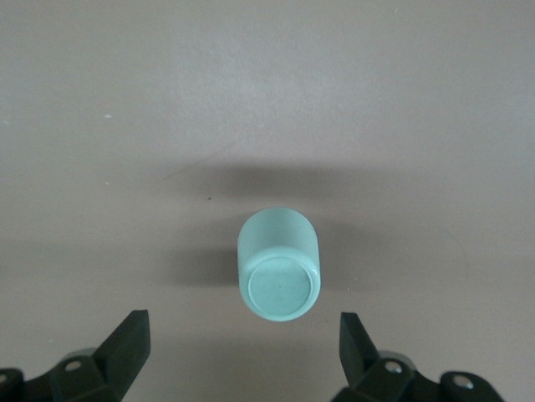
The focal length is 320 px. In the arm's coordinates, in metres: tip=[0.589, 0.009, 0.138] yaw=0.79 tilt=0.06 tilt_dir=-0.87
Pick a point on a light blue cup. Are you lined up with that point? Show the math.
Light blue cup: pixel (277, 239)
Where the gripper would land: (253, 274)
Error right in the picture ≈ 0.017 m
Error up in the picture ≈ 0.020 m
Picture right, in the arm's axes = (cos(yaw), sin(yaw)) = (cos(0.79), sin(0.79)) = (0.704, 0.710)
Picture up, in the arm's axes = (-sin(yaw), cos(yaw)) = (-0.710, 0.704)
Move = error right · picture right + error up · picture up = 0.017 · (0.704, 0.710) + 0.020 · (-0.710, 0.704) = (-0.002, 0.026) m
Goal = tip + move = (0.589, 0.009) + (-0.002, 0.026) = (0.587, 0.035) m
Length of the move = √((-0.002)² + 0.026²) = 0.026 m
Lined up (within 0.02 m)? 0.026 ≥ 0.02, so no
